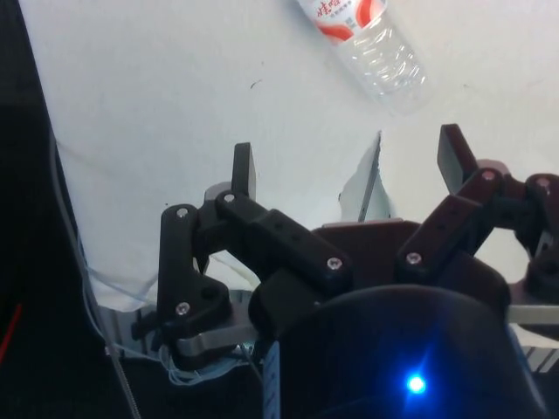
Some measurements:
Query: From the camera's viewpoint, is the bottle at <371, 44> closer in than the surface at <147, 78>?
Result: yes
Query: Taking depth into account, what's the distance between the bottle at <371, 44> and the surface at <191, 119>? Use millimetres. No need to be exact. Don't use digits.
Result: two hundred twenty-eight millimetres
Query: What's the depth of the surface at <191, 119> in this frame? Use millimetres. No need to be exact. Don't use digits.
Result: six hundred seven millimetres
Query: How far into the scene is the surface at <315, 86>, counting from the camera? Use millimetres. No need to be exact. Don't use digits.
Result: five hundred seventy-seven millimetres
